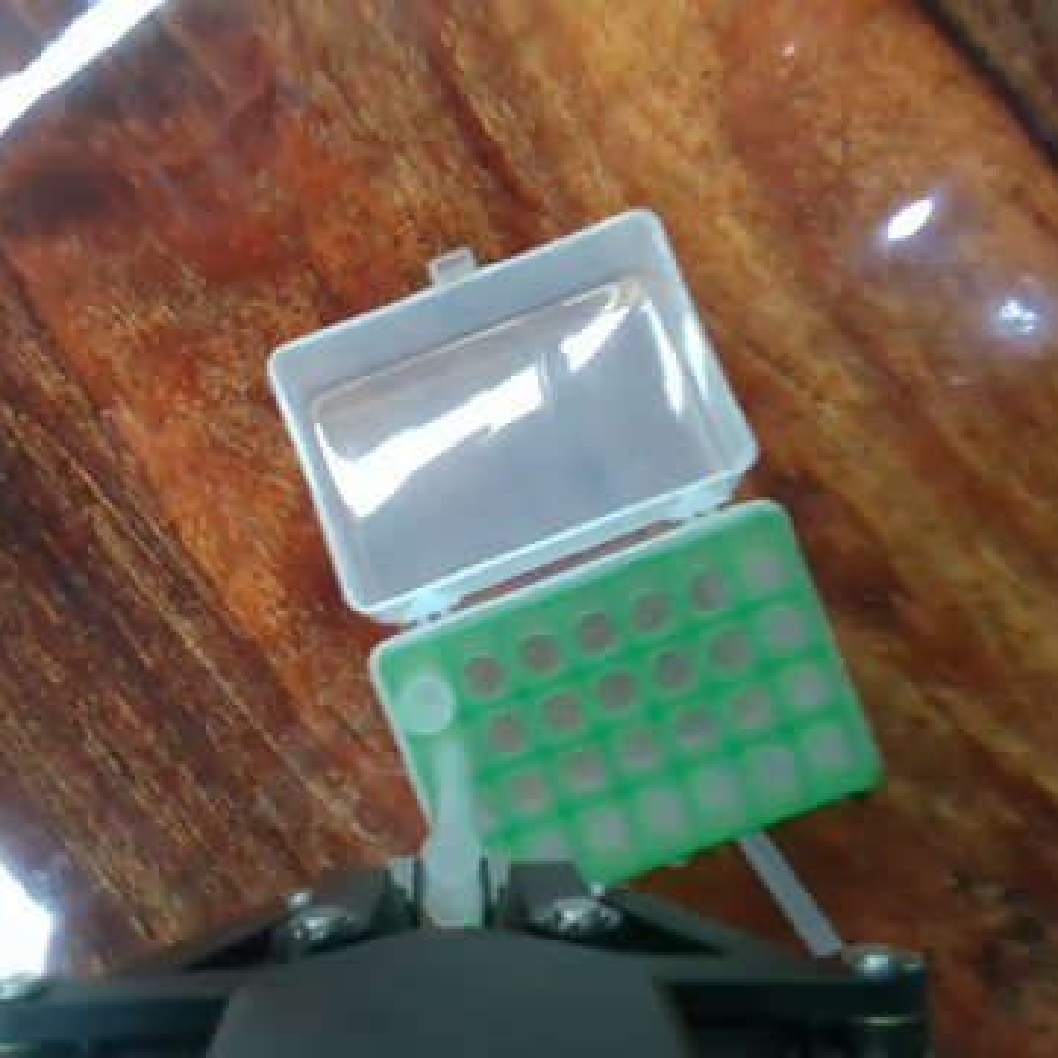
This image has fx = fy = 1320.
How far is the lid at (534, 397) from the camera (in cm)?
46.1
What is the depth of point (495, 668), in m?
0.361
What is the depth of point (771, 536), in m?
0.362
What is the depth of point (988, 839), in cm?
49.8
